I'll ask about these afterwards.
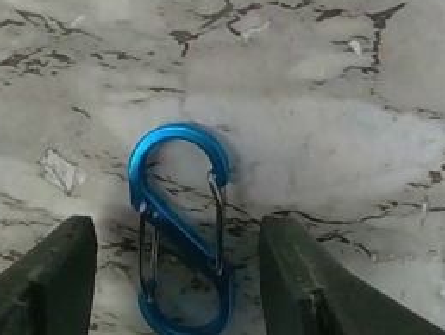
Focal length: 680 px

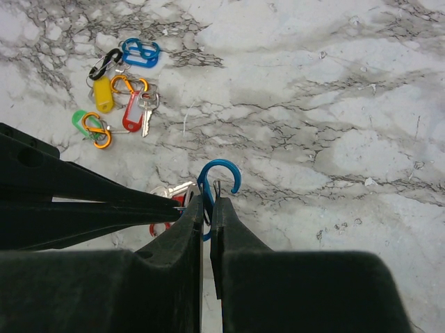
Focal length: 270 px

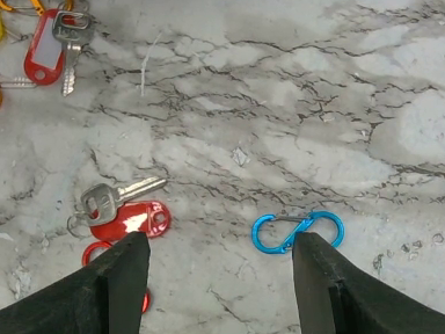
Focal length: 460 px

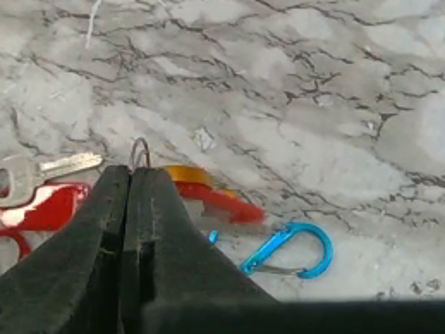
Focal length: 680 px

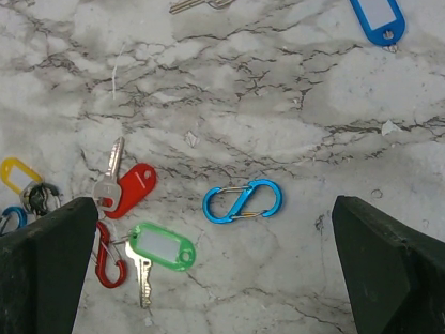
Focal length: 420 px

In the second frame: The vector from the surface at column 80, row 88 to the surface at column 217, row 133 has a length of 19.8 centimeters.
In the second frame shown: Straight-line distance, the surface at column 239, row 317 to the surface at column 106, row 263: 1.7 centimeters.
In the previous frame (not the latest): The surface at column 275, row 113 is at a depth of 30.4 centimeters.
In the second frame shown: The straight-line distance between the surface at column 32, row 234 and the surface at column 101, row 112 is 25.6 centimeters.
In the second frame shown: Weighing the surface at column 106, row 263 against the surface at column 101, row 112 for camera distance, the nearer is the surface at column 106, row 263.
